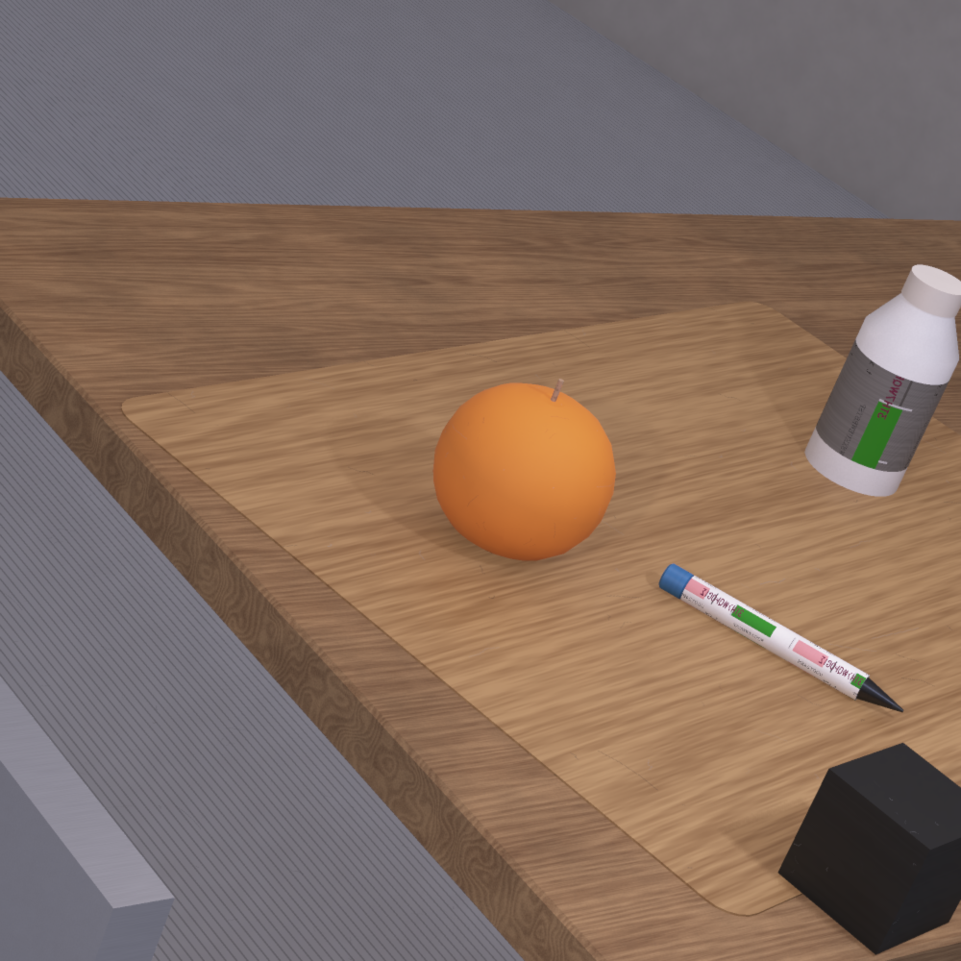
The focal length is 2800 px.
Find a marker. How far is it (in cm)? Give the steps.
Position in the image: (774, 637)
Edges: (662, 573), (903, 711)
Size in pixels = sqrt((903 - 662)**2 + (711 - 573)**2) = 278 px
Real size ~ 12.2 cm
Distance from the camera = focal length * real size / size in pixels = 2800 * 12.2 / 278 = 122.9 cm
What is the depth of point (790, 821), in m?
1.122
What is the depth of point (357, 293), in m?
1.423
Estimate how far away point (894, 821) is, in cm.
104.6
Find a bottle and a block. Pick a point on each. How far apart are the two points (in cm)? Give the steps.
Bottle: pixel (889, 386), depth ~ 139.5 cm
Block: pixel (881, 848), depth ~ 105.1 cm
Offset in the image plane ~ 19.2 cm
Depth offset = 139.5 - 105.1 = 34.4 cm
Distance = sqrt(offset in the image plane**2 + depth offset**2) = sqrt(19.2**2 + 34.4**2) = 39.4 cm
